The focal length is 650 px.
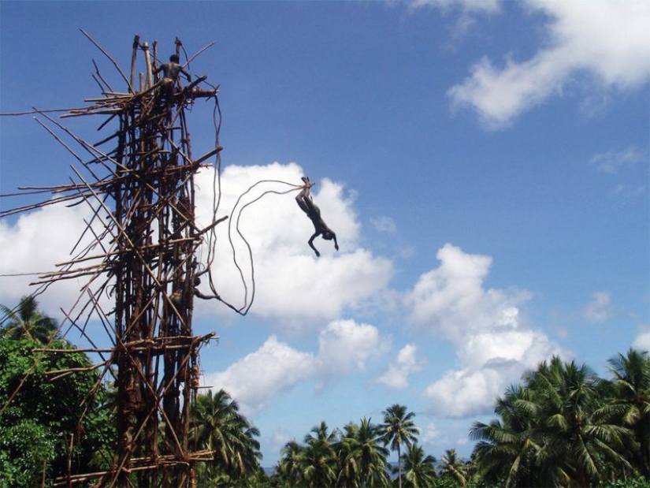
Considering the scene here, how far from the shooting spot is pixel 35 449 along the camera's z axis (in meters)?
13.7

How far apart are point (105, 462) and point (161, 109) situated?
8.00 metres

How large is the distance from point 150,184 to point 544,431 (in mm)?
18445

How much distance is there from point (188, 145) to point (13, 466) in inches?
298

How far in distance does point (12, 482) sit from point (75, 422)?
1.97 meters

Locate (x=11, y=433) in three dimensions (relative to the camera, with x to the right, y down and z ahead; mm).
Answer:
(-6575, 3965, 13727)

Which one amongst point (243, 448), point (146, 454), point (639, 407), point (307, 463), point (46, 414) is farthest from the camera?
point (307, 463)

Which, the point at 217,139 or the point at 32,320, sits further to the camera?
the point at 32,320

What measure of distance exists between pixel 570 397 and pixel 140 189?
1825 cm

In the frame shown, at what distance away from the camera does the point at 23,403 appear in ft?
47.1

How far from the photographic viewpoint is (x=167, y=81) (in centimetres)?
1188

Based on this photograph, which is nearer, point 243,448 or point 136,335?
point 136,335

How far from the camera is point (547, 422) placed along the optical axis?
935 inches

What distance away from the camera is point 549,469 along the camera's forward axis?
79.4 ft

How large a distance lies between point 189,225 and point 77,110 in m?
3.28

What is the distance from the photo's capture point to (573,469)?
24609 millimetres

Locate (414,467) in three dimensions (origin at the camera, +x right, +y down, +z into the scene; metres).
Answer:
(6.81, 17.11, 50.06)

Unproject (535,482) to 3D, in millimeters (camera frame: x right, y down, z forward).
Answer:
(8501, 9615, 26453)

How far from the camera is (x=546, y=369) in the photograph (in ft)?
94.7

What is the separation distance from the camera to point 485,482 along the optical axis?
29172 millimetres

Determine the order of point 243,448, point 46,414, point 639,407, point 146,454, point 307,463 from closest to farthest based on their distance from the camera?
point 146,454 < point 46,414 < point 639,407 < point 243,448 < point 307,463

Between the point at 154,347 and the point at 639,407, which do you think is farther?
the point at 639,407

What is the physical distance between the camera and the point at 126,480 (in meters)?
10.5
